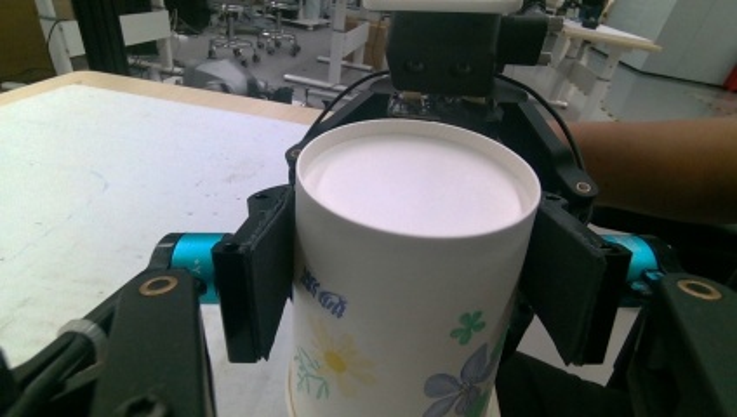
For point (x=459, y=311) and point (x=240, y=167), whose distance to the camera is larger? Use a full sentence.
Measured from the camera, the farther of point (x=459, y=311) and point (x=240, y=167) is point (x=240, y=167).
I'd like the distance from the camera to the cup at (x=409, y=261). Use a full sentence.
The range from the camera to the cup at (x=409, y=261) is 7.2 centimetres.
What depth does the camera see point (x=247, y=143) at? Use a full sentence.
Point (x=247, y=143) is at a depth of 42.7 centimetres.
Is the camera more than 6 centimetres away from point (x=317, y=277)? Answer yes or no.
Yes.
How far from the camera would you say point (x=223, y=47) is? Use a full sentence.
The scene depth at point (x=223, y=47) is 312.3 centimetres.
